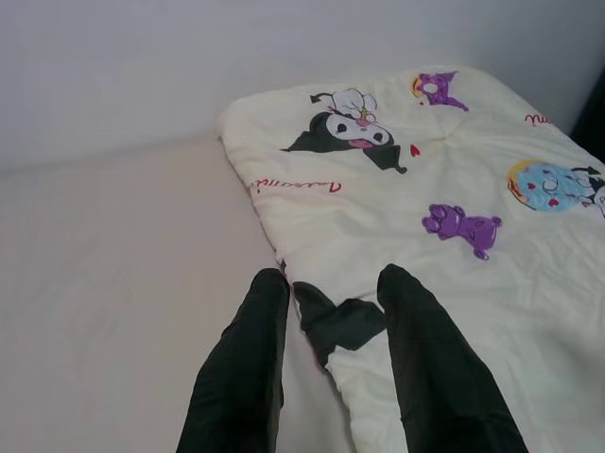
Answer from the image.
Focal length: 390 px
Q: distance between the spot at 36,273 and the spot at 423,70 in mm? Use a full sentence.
In the real scene, the spot at 36,273 and the spot at 423,70 are separated by 796 millimetres, point to point.

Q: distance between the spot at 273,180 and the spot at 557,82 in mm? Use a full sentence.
In the real scene, the spot at 273,180 and the spot at 557,82 are separated by 870 millimetres, point to point.

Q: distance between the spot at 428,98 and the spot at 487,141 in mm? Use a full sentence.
In the real scene, the spot at 428,98 and the spot at 487,141 are separated by 152 millimetres, point to point.

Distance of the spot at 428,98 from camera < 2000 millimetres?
Yes.

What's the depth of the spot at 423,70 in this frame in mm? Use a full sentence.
From the lens, the spot at 423,70 is about 821 millimetres away.

